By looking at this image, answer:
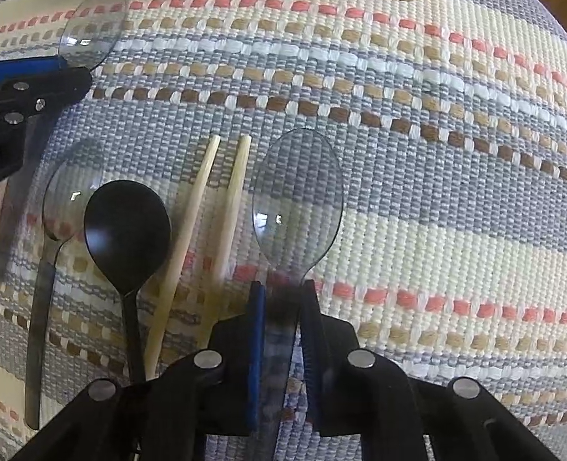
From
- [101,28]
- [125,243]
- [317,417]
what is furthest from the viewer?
[101,28]

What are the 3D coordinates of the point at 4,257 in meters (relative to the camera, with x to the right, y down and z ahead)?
(-0.157, 0.018, 0.144)

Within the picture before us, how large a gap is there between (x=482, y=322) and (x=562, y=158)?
0.092 meters

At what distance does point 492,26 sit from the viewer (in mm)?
132

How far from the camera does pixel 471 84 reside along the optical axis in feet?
0.432

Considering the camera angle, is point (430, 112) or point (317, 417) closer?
point (317, 417)

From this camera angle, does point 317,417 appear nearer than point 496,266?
Yes

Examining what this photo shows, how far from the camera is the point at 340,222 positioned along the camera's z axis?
0.440ft

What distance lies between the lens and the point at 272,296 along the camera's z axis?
13.4 centimetres

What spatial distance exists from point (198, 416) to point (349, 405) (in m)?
0.036

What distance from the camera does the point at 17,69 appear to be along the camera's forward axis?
103mm

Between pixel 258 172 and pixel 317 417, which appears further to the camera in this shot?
pixel 258 172

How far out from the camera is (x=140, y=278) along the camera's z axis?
130mm

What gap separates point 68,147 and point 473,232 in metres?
0.195

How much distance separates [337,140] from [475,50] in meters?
0.090

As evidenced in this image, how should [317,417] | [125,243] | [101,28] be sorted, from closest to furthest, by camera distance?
[317,417], [125,243], [101,28]

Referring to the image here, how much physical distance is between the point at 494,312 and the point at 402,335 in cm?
4.5

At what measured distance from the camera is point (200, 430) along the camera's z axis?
6.7cm

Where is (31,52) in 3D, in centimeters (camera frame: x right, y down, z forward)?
(-16.1, -11.0, 15.0)

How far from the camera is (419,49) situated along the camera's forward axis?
135 millimetres

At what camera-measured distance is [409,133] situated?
0.436 feet

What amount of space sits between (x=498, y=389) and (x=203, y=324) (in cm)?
13.9

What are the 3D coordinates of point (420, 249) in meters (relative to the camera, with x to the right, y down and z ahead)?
(0.056, 0.008, 0.131)
